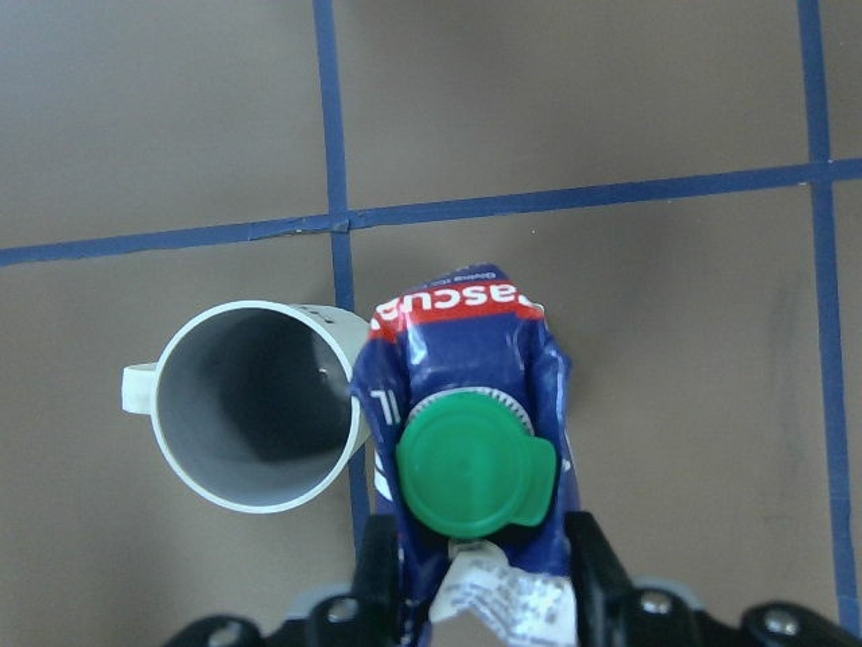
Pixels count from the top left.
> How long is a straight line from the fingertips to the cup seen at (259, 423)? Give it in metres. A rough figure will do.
Approx. 0.18 metres
